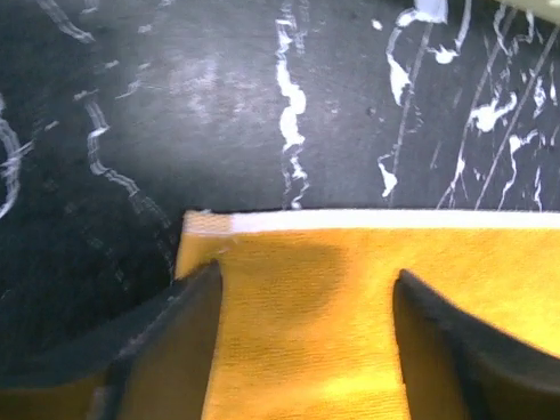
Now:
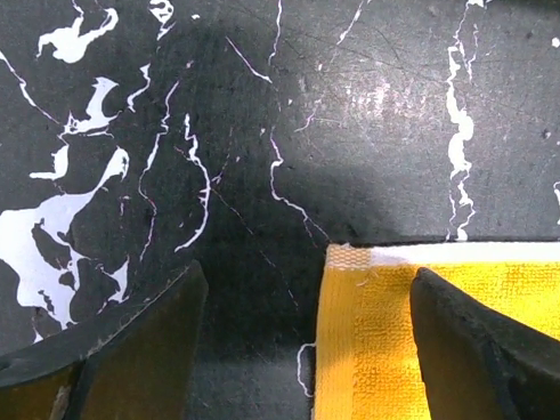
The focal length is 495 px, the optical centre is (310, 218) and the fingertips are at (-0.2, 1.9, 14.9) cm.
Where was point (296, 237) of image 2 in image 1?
[123, 214]
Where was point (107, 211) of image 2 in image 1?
out of view
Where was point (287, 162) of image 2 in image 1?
[111, 131]
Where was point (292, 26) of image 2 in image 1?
out of view
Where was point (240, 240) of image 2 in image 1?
[56, 218]
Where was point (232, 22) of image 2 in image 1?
out of view
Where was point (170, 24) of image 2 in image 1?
out of view
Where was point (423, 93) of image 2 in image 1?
[255, 64]
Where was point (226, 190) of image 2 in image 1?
[37, 160]
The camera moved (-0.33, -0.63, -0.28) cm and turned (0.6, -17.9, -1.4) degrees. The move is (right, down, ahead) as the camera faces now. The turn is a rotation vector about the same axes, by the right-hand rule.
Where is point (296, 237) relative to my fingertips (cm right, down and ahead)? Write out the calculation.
In image 1: (123, 214)
Lens distortion: small
With the camera's turn undone = (123, 214) rotated by (-0.6, 17.9, 1.4) degrees = (286, 217)
Parallax in y = 217 - 237 = -20 px
Pixels from centre = 217 - 218 = -1 px
Depth = (focal length × move down - pixels from centre × move ahead) / parallax = (495 × (-0.63) - (-1) × (-0.28)) / (-20) = (-311.85 - 0.28) / (-20) = -312.13 / (-20) = 15.6 cm
Right of the camera = (x - centre x) × depth / focal length = (296 - 310) × 15.6 / 495 = -0.4 cm
Down from the camera = (y - centre y) × depth / focal length = (237 - 218) × 15.6 / 495 = 0.6 cm
From the fingertips = (right, down, depth) - fingertips = (-0.4, 0.6, 15.6) - (-0.2, 1.9, 14.9) = (-0.2, -1.3, 0.7) cm
Would closing now pinch that exact spot? maybe
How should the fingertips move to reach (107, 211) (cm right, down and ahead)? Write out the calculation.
In image 1: out of view, so can't triangulate
Depth ≈ 14.3 cm
Right of the camera = (x - centre x) × depth / focal length = (107 - 310) × 14.3 / 495 = -5.9 cm
Down from the camera = (y - centre y) × depth / focal length = (211 - 218) × 14.3 / 495 = -0.2 cm
From the fingertips = (right, down, depth) - fingertips = (-5.9, -0.2, 14.3) - (-0.2, 1.9, 14.9) = (-5.7, -2.1, -0.6) cm
Would closing now pinch that exact spot? no
